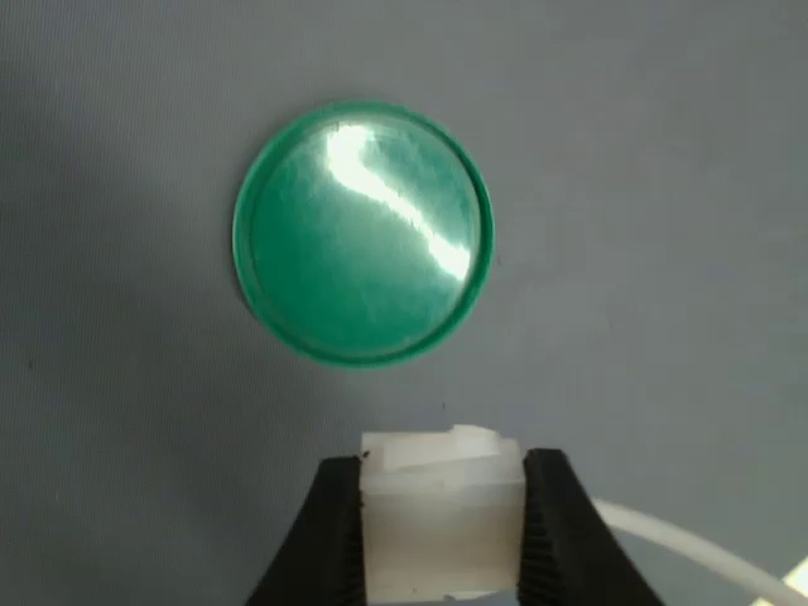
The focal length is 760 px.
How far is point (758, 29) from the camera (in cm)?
26.6
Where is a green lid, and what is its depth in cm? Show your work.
Location: (362, 224)
Opposite edges: (363, 102), (363, 365)
Size in the image = 365 - 102 = 263 px
Real size ≈ 8.8 cm
Depth = focal length · real size / size in the image = 760 · 8.8 / 263 = 25.4 cm
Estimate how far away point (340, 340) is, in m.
0.263
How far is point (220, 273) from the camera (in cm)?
25.5
